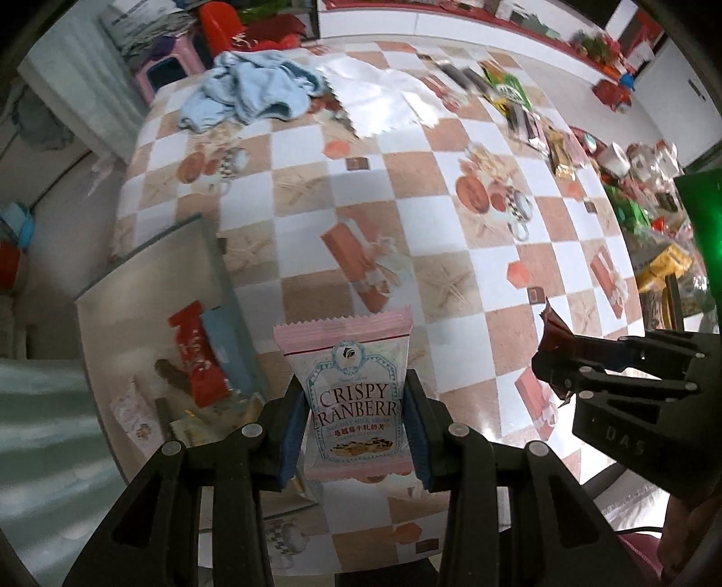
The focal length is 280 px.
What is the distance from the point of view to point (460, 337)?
9.70 inches

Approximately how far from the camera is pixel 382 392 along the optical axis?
0.345 feet

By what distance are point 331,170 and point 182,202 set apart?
0.586 ft

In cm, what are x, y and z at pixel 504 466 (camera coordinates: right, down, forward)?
(4.3, 4.5, 6.2)

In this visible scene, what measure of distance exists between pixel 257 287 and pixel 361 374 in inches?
6.95

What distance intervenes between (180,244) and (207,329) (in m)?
0.10

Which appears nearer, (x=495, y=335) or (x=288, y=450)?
(x=288, y=450)

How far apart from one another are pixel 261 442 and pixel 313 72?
37.9 cm

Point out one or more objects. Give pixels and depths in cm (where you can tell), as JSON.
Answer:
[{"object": "checkered tablecloth", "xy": [406, 190], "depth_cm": 27.1}, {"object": "clear box", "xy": [149, 316]}, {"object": "blue cloth", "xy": [253, 90], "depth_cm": 23.8}, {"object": "red packet", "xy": [199, 357], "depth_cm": 20.9}]

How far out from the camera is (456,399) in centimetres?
23.7

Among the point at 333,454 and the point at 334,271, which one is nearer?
the point at 333,454

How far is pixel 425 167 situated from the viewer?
0.909 ft

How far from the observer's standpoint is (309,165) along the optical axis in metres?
0.27

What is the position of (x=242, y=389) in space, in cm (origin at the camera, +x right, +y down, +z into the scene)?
(-9.5, 6.9, 21.6)

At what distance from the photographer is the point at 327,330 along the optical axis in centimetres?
10.6

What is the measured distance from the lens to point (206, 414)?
21.5 cm

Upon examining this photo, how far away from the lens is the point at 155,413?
0.21 m

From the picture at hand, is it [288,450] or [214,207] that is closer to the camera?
[288,450]
